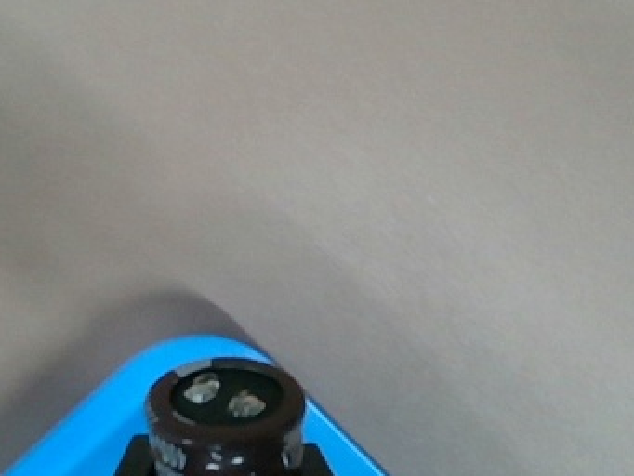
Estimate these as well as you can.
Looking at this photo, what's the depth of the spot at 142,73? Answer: 25 cm
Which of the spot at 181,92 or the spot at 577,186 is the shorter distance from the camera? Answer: The spot at 181,92
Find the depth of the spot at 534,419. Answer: 32 cm
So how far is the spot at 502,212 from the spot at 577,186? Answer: 3 cm
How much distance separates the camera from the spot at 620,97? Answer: 30 cm
